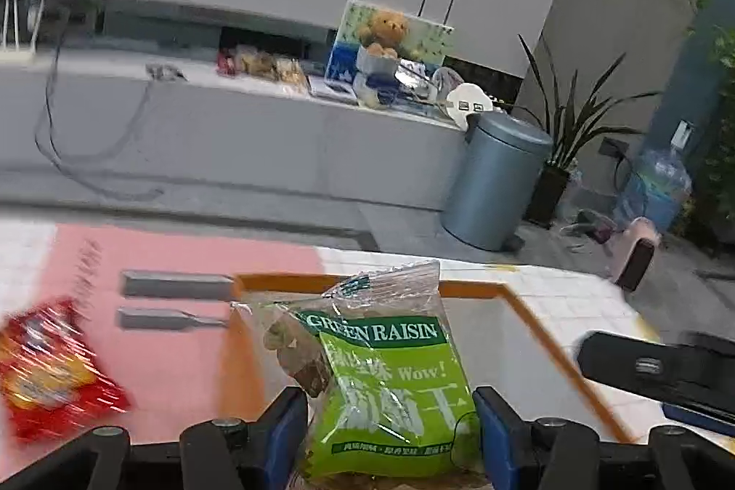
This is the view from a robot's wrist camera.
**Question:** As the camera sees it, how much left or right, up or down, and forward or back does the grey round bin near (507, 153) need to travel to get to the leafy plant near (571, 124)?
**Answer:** right: 0.333m, up: 0.203m, forward: 0.356m

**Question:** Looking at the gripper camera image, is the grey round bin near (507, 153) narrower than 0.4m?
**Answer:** yes

